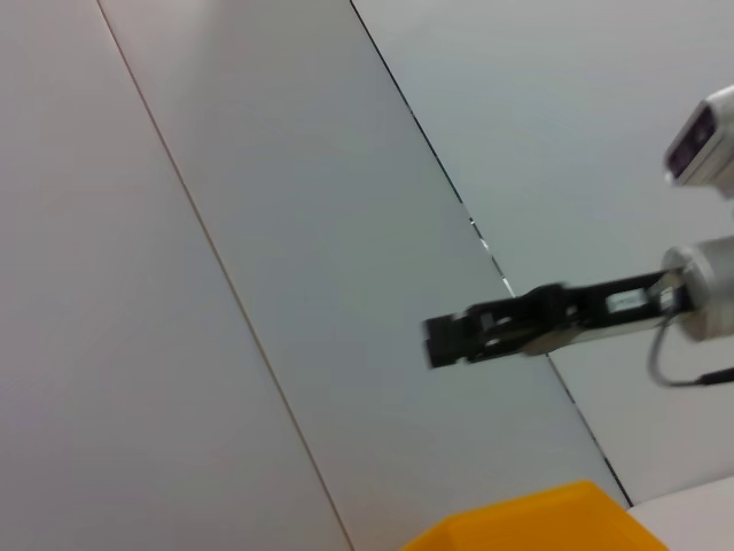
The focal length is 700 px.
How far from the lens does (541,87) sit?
0.86 meters

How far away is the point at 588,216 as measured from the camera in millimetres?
850

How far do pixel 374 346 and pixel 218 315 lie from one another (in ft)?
0.59

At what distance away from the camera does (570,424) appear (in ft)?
2.90

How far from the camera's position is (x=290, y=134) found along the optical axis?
0.82 m

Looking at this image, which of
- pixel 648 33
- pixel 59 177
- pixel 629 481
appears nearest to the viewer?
pixel 59 177

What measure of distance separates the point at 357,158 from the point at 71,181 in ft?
1.19

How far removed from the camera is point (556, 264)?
2.911ft

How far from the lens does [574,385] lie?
0.90 meters

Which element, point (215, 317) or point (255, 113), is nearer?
point (215, 317)

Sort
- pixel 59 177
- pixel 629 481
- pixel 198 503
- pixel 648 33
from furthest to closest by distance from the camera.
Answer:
pixel 629 481 > pixel 648 33 > pixel 59 177 > pixel 198 503

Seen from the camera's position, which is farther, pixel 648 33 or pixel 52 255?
pixel 648 33

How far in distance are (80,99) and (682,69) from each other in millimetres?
623

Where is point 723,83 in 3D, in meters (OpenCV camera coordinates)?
(0.383, -0.206, 0.742)

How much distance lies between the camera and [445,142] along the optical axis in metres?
0.96

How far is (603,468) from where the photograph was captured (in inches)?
34.66

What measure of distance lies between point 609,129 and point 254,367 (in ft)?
1.63

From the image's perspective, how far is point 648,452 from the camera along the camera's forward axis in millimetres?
852

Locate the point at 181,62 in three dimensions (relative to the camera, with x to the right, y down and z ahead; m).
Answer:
(-0.193, -0.236, 0.767)

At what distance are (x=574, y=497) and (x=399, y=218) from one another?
42.7cm

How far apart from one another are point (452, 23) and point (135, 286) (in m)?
0.57

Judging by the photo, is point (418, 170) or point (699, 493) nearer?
point (699, 493)

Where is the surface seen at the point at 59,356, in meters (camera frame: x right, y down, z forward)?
(-0.231, 0.060, 0.542)
